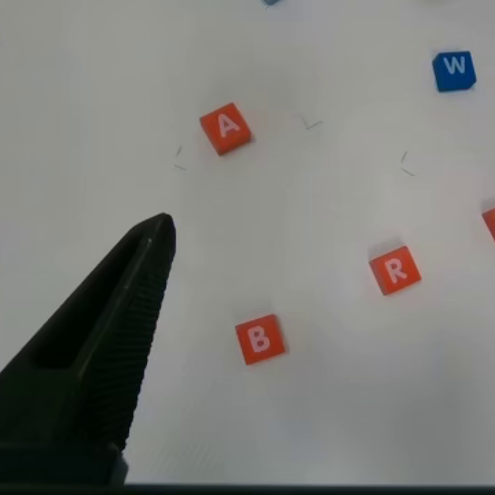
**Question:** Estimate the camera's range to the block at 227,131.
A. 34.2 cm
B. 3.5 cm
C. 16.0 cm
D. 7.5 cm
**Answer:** A

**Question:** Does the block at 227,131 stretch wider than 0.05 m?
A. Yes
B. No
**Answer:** B

